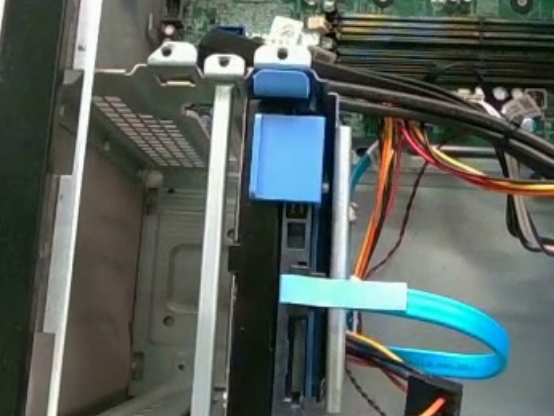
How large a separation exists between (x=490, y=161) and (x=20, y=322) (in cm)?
25.9

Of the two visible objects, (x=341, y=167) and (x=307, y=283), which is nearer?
(x=307, y=283)

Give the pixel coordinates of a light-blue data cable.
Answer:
[445, 309]

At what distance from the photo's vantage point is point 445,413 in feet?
0.607

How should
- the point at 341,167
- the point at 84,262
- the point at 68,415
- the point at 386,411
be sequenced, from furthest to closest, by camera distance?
the point at 386,411, the point at 84,262, the point at 68,415, the point at 341,167

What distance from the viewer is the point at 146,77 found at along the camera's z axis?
20.6cm

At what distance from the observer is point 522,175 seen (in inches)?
11.04

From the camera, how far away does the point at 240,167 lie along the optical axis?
0.644 feet

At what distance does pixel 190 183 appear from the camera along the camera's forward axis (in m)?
0.350

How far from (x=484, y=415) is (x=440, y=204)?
0.111 meters

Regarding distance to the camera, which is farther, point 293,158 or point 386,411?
point 386,411

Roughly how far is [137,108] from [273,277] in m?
0.090

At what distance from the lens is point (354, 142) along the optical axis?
0.339m

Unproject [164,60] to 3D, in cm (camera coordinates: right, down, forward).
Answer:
(-3.5, -4.6, 19.7)

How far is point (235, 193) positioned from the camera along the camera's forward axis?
0.198 metres

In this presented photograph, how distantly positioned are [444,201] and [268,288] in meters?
0.185

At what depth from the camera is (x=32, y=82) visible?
0.595ft

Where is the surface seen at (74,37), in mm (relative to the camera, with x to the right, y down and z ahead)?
(-61, -51, 189)
